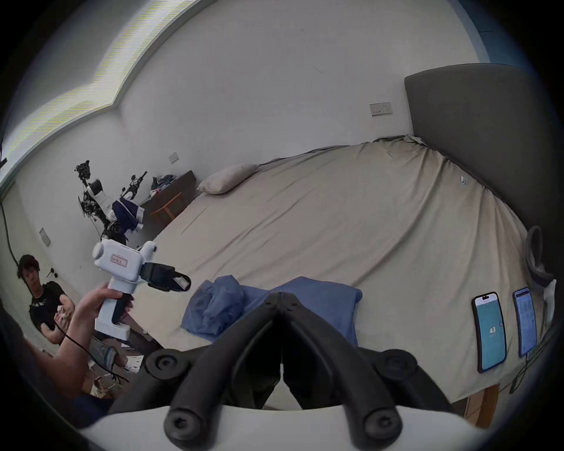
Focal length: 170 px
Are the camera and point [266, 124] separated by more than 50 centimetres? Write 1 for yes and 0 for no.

1

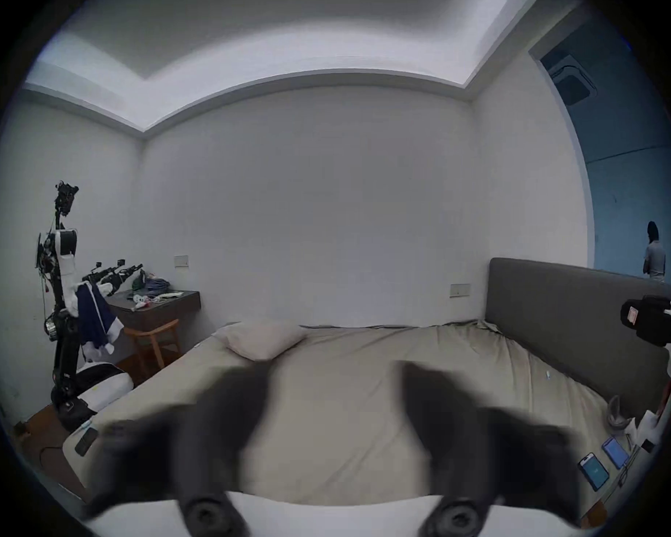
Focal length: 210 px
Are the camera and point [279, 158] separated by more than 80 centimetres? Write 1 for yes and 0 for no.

1

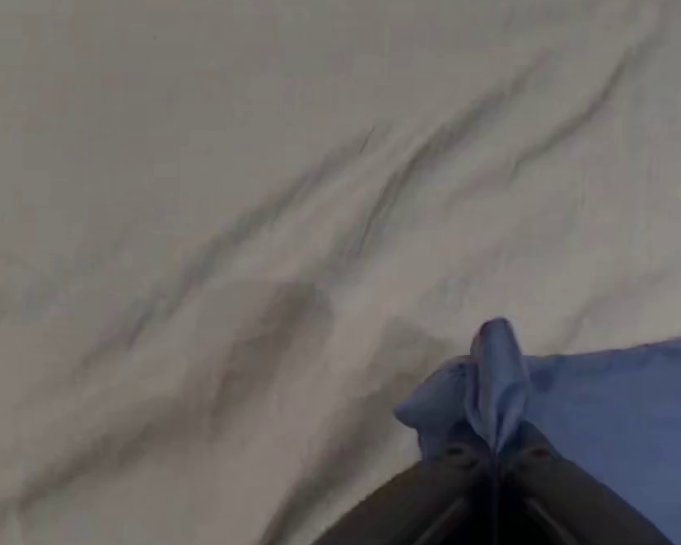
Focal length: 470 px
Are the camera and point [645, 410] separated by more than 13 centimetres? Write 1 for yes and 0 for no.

1

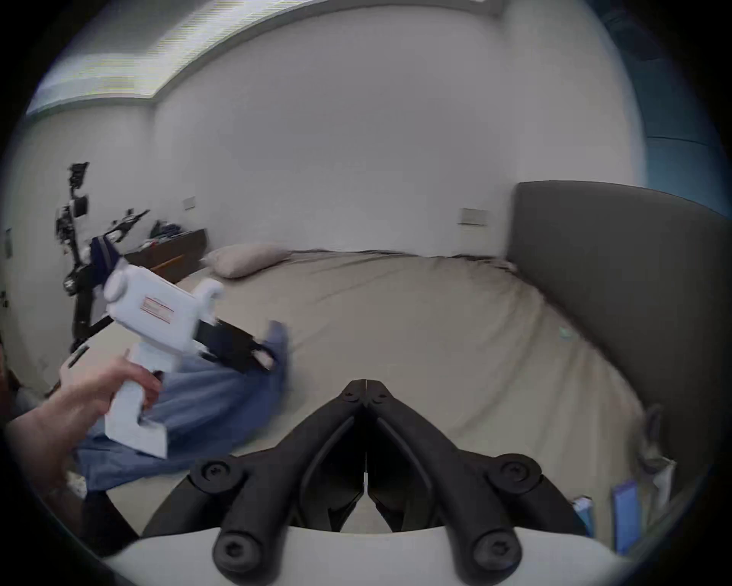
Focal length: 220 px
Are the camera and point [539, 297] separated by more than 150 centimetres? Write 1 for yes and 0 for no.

0

